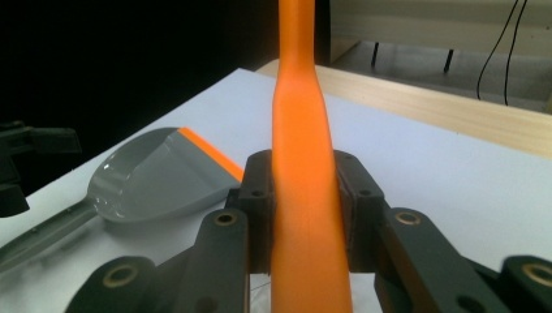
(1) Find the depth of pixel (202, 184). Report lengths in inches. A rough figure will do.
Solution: 13 inches
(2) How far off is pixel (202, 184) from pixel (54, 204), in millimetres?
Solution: 217 millimetres
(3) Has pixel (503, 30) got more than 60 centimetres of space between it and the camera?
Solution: yes
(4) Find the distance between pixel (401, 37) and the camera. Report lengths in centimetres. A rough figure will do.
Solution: 134 centimetres
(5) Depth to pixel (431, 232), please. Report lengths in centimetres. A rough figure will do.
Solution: 6 centimetres
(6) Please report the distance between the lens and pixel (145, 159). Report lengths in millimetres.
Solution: 396 millimetres
